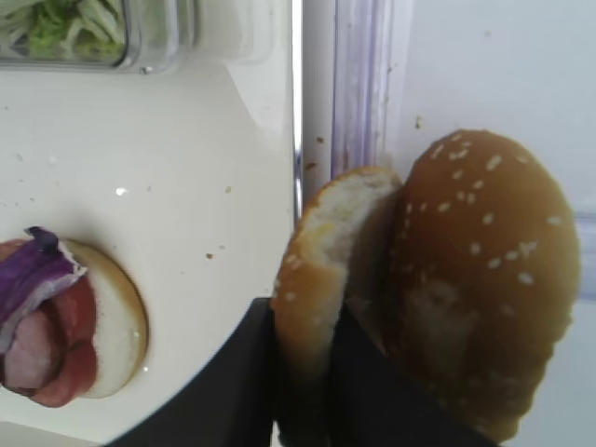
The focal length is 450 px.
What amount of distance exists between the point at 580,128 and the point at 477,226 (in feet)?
0.27

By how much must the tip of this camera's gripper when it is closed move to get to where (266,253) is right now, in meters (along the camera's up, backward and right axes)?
(0.013, -0.082, -0.015)

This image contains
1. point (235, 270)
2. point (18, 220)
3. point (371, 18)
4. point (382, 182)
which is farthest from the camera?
point (18, 220)

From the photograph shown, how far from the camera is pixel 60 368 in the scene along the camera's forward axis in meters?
0.21

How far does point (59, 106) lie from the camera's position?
0.664 ft

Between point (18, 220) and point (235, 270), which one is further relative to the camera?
point (18, 220)

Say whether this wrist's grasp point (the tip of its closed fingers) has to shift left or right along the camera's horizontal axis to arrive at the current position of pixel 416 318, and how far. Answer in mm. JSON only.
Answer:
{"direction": "right", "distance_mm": 28}

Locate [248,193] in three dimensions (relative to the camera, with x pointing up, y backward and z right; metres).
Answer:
(0.007, -0.194, -0.022)

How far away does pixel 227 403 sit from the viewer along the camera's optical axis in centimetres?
7.2

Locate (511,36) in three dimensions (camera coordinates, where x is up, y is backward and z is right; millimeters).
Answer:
(57, -152, 70)

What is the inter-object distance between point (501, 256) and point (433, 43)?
0.296 ft

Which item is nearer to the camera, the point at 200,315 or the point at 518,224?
the point at 518,224

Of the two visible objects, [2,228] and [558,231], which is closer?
[558,231]

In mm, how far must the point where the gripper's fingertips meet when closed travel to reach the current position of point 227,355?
35

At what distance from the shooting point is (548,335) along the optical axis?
9.8 cm

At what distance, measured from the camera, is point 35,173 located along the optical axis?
8.56 inches

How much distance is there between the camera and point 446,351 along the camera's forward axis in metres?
0.10

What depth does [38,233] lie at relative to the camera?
19.6cm

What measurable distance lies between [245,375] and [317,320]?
17mm

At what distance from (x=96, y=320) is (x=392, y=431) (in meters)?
0.19

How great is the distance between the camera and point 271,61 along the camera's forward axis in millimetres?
173

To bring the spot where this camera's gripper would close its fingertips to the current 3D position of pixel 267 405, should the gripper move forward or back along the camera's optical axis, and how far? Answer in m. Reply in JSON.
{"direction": "back", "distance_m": 0.023}

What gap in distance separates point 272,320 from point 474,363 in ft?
0.15

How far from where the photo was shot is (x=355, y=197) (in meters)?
0.10

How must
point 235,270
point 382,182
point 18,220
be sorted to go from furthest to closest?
point 18,220, point 235,270, point 382,182

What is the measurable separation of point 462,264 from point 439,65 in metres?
0.09

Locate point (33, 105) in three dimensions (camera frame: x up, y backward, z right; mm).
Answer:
(46, -206, -120)
